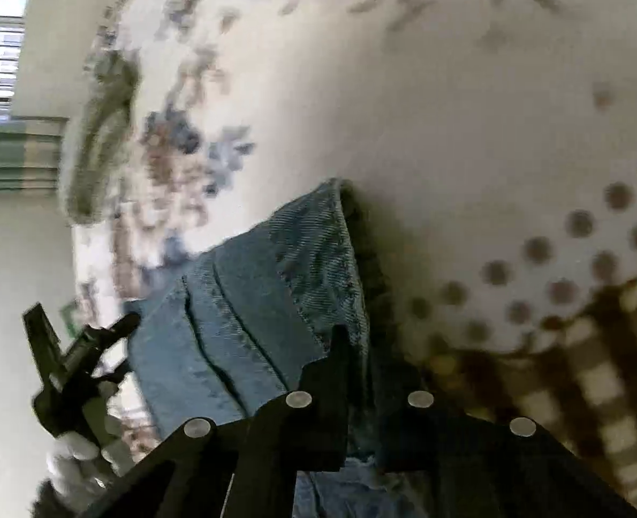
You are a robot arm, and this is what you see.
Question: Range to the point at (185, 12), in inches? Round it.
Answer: 11 inches

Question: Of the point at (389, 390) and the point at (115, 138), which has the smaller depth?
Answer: the point at (389, 390)

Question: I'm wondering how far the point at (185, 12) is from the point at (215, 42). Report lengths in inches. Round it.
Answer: 6 inches

